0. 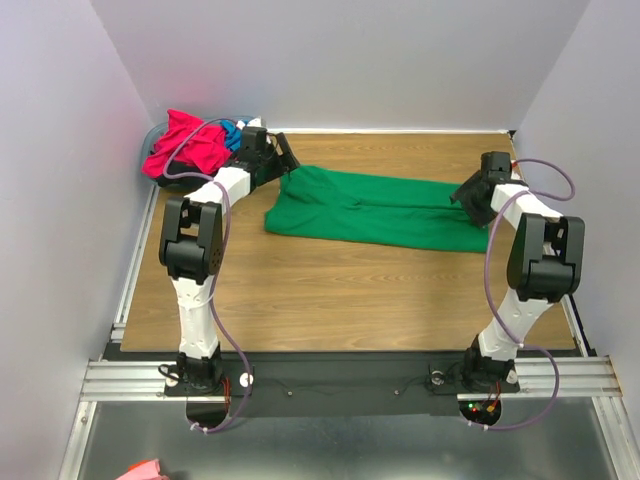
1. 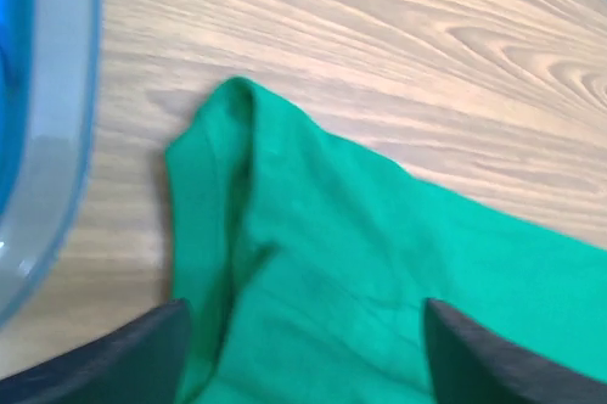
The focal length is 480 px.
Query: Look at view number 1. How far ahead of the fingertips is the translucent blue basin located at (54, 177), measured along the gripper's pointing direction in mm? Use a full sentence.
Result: The remaining forward travel before the fingers are even with the translucent blue basin located at (54, 177) is 14 millimetres.
